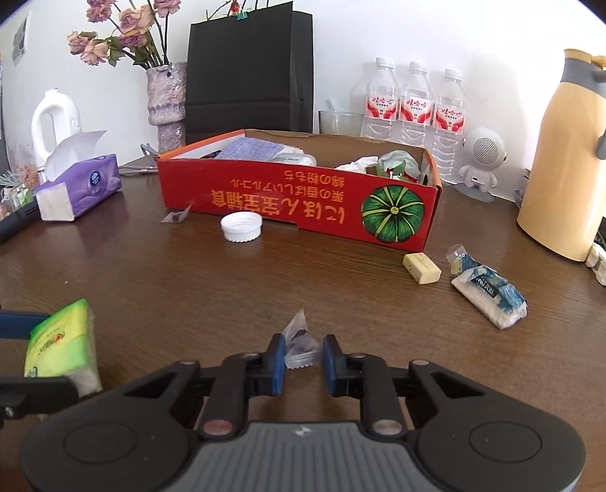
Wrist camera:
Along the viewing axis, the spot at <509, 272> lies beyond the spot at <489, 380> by 10.6 cm.
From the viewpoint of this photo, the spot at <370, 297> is 21.3 cm away.
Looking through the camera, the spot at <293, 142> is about 47.9 cm away.
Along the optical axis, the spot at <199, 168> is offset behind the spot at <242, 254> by 4.2 cm.
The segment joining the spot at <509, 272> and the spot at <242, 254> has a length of 27.3 cm.
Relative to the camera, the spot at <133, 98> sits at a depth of 68.4 cm.
